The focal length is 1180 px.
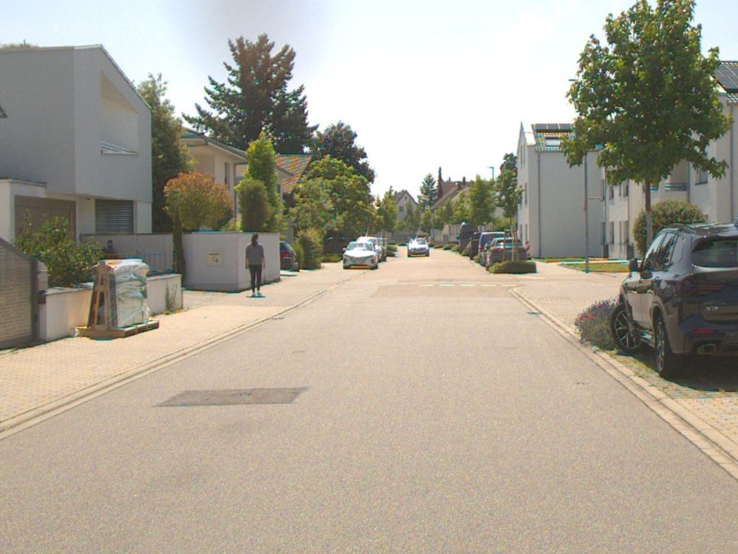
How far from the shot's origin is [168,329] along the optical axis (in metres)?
22.5

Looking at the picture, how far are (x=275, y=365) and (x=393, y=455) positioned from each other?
735cm

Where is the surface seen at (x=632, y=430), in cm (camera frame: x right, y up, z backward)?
(220, -122, -974)

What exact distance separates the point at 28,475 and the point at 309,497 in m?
2.39

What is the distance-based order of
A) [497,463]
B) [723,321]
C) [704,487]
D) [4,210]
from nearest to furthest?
[704,487], [497,463], [723,321], [4,210]

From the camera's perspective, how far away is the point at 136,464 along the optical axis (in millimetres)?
8673

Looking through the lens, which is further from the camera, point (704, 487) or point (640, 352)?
point (640, 352)

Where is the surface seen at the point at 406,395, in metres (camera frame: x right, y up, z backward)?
(0.40, -1.16, -12.16)

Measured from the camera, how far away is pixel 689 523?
6496 millimetres

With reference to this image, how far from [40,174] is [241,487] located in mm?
28426

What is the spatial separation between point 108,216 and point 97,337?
21.3 m

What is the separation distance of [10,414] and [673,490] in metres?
6.70

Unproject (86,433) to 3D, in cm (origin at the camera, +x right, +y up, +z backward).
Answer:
(-240, -127, -1033)

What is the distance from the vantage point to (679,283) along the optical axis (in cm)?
1256

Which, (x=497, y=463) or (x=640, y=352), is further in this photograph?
(x=640, y=352)

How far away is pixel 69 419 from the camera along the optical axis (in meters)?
11.4

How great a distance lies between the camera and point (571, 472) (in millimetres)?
8030

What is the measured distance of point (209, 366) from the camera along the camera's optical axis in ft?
52.8

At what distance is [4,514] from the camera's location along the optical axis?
7.28 metres

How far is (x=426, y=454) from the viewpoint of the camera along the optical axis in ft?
28.5

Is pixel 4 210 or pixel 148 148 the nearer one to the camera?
pixel 4 210

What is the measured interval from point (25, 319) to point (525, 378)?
8404 millimetres

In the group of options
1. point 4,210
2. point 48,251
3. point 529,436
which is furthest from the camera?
point 4,210
